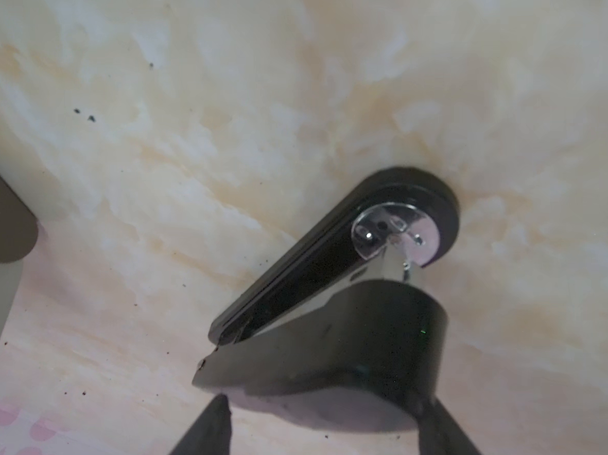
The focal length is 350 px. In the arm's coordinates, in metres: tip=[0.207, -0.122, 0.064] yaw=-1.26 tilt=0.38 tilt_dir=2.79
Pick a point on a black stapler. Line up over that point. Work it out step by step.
Black stapler: at (323, 352)
Spot straight below the gripper: (319, 416)
Gap right in the image ≈ -0.001 m
Gap up in the image ≈ 0.024 m
Image right, in the arm's axes = (cos(yaw), sin(yaw)) = (cos(-1.26), sin(-1.26)) = (0.306, -0.952)
Image up, in the arm's axes = (-sin(yaw), cos(yaw)) = (0.952, 0.306)
Move = gap right × image right + gap up × image up = -0.001 × (0.306, -0.952) + 0.024 × (0.952, 0.306) = (0.023, 0.008) m
New position = tip + move = (0.207, -0.122) + (0.023, 0.008) = (0.230, -0.114) m
Length of the move = √(0.023² + 0.008²) = 0.024 m
Lined up to begin with (within 0.02 m)? 0.024 ≥ 0.02, so no
